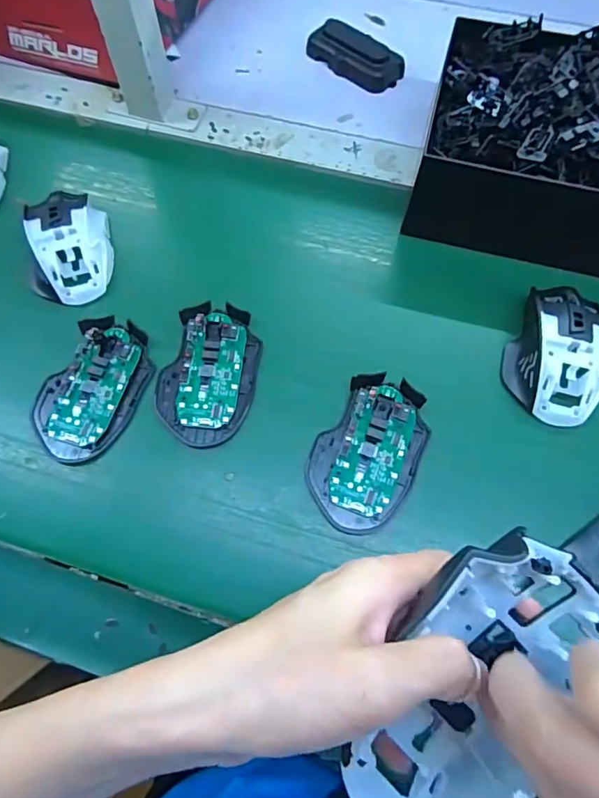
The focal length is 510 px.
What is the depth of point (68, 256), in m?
0.422
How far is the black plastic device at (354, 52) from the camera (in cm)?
54.6
